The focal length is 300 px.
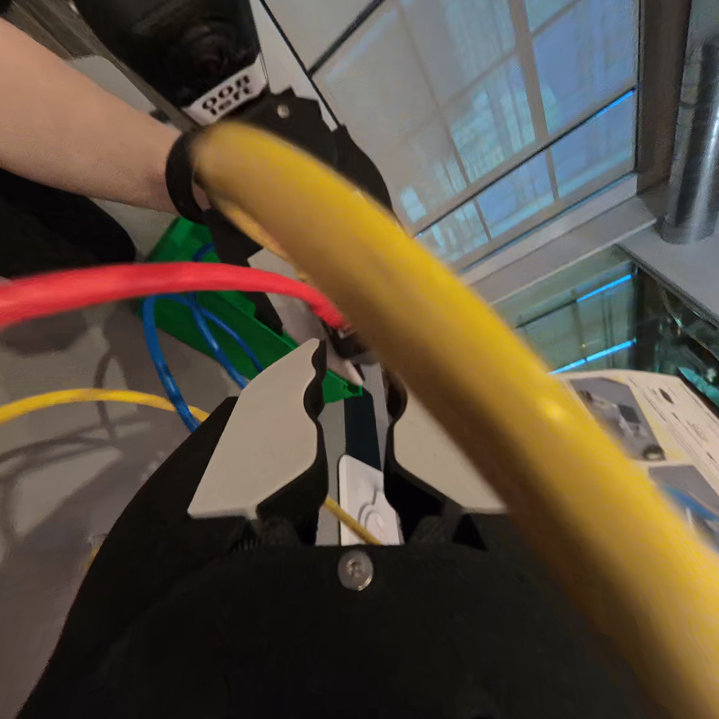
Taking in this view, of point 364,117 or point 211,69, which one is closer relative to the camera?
point 211,69

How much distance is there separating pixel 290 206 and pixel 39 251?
0.346m

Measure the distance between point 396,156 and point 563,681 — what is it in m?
3.128

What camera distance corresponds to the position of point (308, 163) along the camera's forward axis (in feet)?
0.200

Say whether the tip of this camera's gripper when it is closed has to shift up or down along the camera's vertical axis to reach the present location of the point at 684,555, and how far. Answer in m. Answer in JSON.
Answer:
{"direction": "down", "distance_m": 0.028}

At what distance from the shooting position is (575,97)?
2389mm

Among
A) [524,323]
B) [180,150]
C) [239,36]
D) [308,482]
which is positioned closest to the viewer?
[308,482]

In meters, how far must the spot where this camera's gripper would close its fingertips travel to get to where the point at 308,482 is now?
0.083

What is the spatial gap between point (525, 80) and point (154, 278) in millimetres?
3329

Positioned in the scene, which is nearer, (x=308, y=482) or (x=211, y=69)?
(x=308, y=482)

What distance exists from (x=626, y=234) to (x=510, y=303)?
1.106m

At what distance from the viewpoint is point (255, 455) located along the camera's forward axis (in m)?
0.075

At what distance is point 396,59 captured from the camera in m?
2.142

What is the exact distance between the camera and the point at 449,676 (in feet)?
0.130

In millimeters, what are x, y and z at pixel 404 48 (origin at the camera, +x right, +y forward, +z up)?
(312, 2103, 2168)

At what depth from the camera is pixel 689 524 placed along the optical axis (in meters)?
0.315

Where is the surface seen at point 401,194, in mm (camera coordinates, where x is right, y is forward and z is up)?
(394, 2821, 1543)

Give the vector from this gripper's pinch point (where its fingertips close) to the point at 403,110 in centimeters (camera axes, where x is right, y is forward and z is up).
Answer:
(34.8, 221.2, 194.1)

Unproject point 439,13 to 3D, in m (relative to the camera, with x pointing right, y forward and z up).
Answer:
(0.527, 1.997, 2.290)

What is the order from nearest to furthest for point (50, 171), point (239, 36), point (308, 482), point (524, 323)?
1. point (308, 482)
2. point (239, 36)
3. point (50, 171)
4. point (524, 323)

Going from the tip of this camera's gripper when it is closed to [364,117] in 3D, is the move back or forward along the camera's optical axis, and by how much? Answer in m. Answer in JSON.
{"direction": "forward", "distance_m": 2.221}

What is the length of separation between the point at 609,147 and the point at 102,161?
382.9 centimetres

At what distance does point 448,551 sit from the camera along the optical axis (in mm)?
53

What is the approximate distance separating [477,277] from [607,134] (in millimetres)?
1538

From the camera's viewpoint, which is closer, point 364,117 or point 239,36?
point 239,36

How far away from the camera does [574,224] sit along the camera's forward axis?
121.57 inches

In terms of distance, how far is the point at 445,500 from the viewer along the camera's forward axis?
6.5cm
